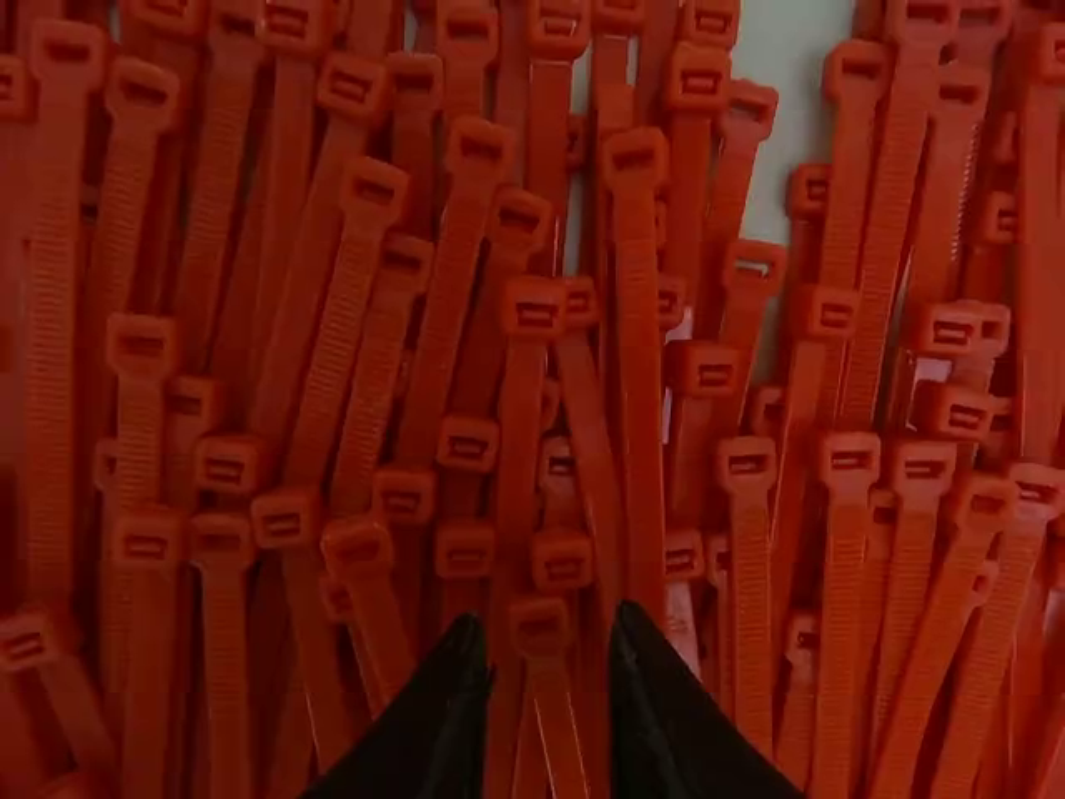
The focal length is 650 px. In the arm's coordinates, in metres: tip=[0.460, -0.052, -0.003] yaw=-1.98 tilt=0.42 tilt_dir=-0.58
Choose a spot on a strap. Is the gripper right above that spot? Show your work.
Strap: pixel (849, 465)
Going straight down, the gripper lands at: (548, 630)
Gap right in the picture: about 0.047 m
Gap up in the picture: about 0.025 m
Picture right, in the arm's axes = (cos(yaw), sin(yaw)) = (cos(-1.98), sin(-1.98)) = (-0.398, -0.917)
Picture up, in the arm's axes = (-sin(yaw), cos(yaw)) = (0.917, -0.398)
Move = gap right * picture right + gap up * picture up = 0.047 * (-0.398, -0.917) + 0.025 * (0.917, -0.398) = (0.004, -0.053) m
Target = tip + move = (0.460, -0.052) + (0.004, -0.053) = (0.464, -0.105) m
Length of the move = sqrt(0.004^2 + (-0.053)^2) = 0.053 m
Lined up (within 0.02 m)? 0.053 >= 0.02, so no
